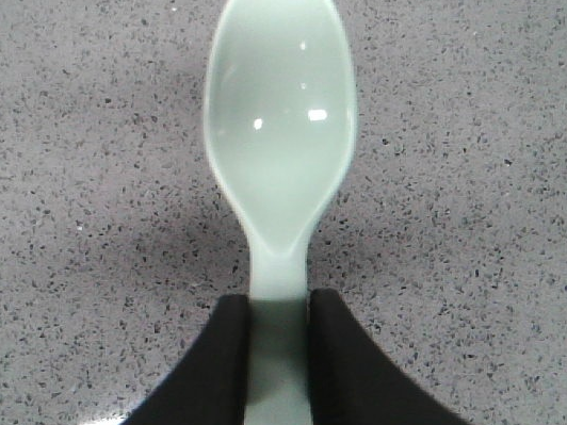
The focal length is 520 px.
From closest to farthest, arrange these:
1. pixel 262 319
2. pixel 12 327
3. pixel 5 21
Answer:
pixel 262 319 → pixel 12 327 → pixel 5 21

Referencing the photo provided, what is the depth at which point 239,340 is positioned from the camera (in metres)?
0.095

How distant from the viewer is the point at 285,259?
12.4cm

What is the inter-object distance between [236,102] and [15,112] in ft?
0.600

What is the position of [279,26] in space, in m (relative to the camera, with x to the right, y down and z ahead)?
(-0.001, -0.049, 0.139)

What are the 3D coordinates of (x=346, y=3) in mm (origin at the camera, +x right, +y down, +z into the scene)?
(35, -116, 291)

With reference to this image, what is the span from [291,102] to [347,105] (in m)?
0.015

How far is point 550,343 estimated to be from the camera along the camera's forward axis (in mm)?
272

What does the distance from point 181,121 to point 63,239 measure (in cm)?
8.3

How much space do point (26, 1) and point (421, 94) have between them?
0.216 meters

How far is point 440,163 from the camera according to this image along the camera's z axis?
0.281 metres

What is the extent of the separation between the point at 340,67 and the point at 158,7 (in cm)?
17.9

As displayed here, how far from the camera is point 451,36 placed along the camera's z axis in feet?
0.958

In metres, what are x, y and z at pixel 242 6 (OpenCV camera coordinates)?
(-0.011, -0.054, 0.138)

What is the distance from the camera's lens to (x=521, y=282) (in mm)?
275

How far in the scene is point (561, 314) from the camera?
0.900 feet

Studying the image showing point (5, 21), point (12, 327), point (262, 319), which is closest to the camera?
point (262, 319)

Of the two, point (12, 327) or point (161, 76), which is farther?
point (161, 76)

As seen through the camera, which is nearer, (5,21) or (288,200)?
(288,200)

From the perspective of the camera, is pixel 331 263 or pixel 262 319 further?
pixel 331 263

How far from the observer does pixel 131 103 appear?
0.272 m

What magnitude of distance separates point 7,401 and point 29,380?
1.3cm

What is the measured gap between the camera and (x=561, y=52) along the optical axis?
29.5cm
